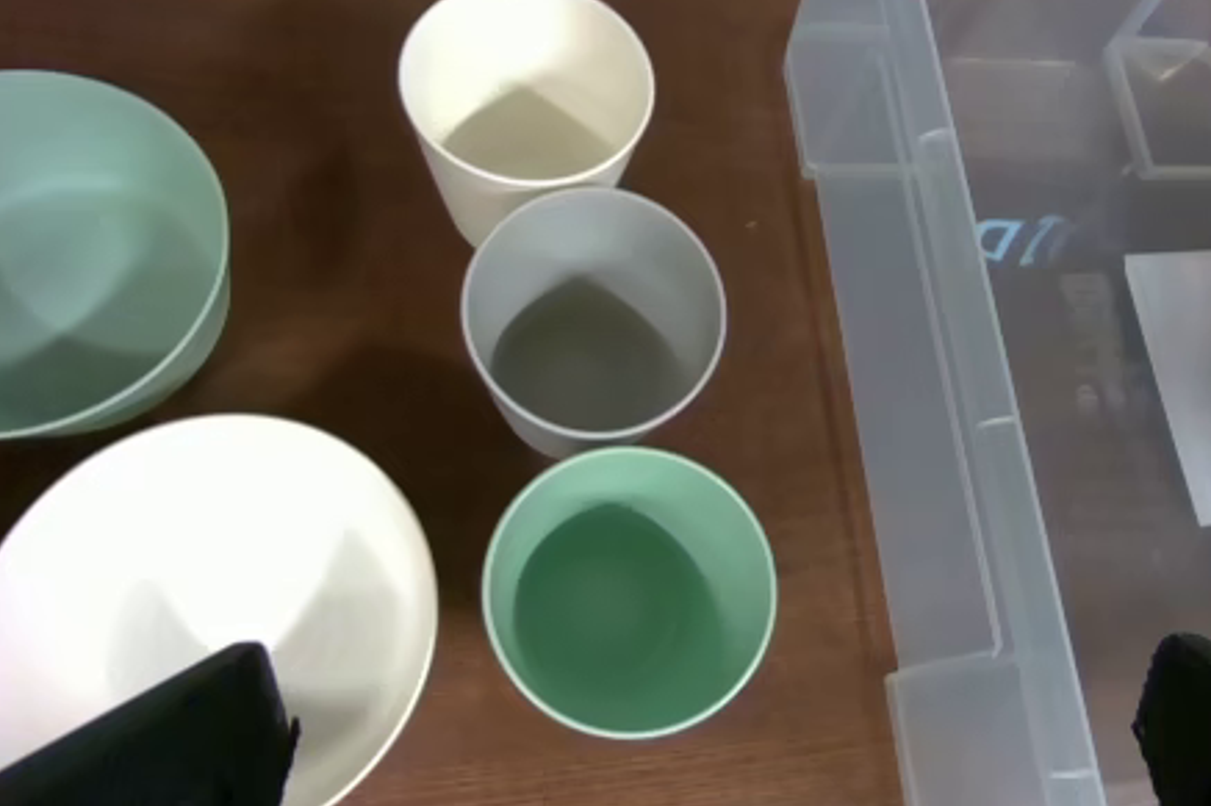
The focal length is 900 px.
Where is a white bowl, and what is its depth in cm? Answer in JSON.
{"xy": [225, 535], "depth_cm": 28.9}
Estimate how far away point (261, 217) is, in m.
0.33
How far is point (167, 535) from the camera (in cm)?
27.9
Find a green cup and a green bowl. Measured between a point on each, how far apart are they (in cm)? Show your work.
Green cup: pixel (630, 566), depth ~ 31.5 cm
Green bowl: pixel (29, 189), depth ~ 30.9 cm
Difference across the image ~ 24.7 cm
Depth difference = 31.5 - 30.9 = 0.6 cm
Straight-line distance = sqrt(difference across the image**2 + depth difference**2) = sqrt(24.7**2 + 0.6**2) = 24.7 cm
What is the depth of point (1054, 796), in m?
0.20
